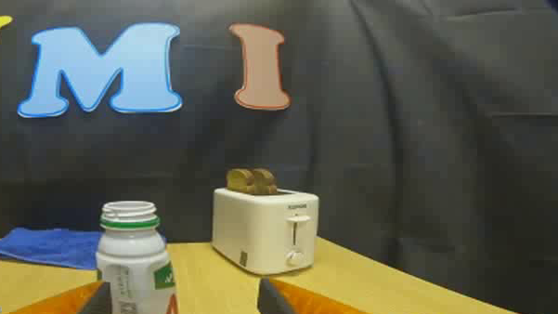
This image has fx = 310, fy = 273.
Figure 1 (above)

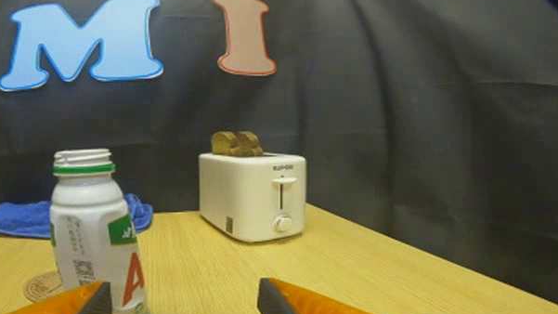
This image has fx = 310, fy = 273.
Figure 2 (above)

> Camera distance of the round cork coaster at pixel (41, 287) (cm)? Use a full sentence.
The round cork coaster at pixel (41, 287) sits 20.0 cm from the camera.
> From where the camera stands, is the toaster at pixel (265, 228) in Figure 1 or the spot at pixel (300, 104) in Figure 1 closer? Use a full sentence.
Of the toaster at pixel (265, 228) in Figure 1 and the spot at pixel (300, 104) in Figure 1, the lower depth value goes to the toaster at pixel (265, 228) in Figure 1.
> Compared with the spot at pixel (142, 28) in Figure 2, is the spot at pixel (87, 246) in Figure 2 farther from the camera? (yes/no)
No
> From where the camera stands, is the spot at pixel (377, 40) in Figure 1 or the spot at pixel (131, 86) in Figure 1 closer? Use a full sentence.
In the depth comparison of the spot at pixel (377, 40) in Figure 1 and the spot at pixel (131, 86) in Figure 1, the closer one is the spot at pixel (131, 86) in Figure 1.
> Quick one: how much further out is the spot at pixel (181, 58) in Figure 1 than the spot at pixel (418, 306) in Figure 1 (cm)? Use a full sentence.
Relative to the camera, the spot at pixel (181, 58) in Figure 1 is deeper than the spot at pixel (418, 306) in Figure 1 by 29.5 cm.
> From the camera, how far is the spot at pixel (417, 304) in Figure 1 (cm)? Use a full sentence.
The distance from the camera to the spot at pixel (417, 304) in Figure 1 is 32.5 cm.
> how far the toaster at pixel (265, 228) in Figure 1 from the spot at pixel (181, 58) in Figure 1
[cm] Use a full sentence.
The toaster at pixel (265, 228) in Figure 1 and the spot at pixel (181, 58) in Figure 1 are 46.1 cm apart.
